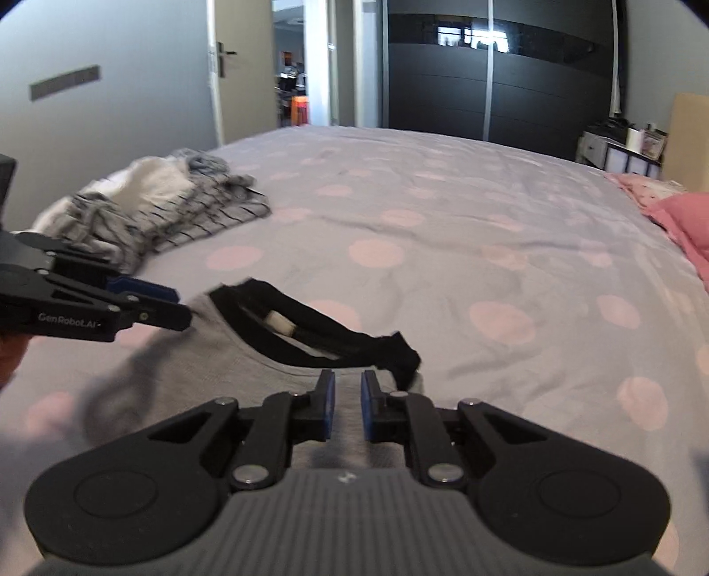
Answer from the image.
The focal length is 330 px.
Is the camera closer to the surface at [557, 235] than to the dark wardrobe at [501, 75]?
1) Yes
2) No
Answer: 1
Guess how far the surface at [141, 72] is from the lens.
1) 1.3 feet
2) 7.3 feet
3) 4.1 feet
4) 2.3 feet
Answer: 3
Tell me how far into the scene the surface at [341, 40] sits, measured from the camera.
1) 9.6 feet
2) 46.3 feet
3) 21.1 feet
4) 101.7 feet
Answer: 1
Now find how far the dark wardrobe at [501, 75] is from the surface at [223, 50].
1) 3.3 feet
2) 6.0 feet
Answer: 2
Where along the depth axis is the surface at [240, 418], counting from the camera?
1) 0.3 feet
2) 0.6 feet
Answer: 1
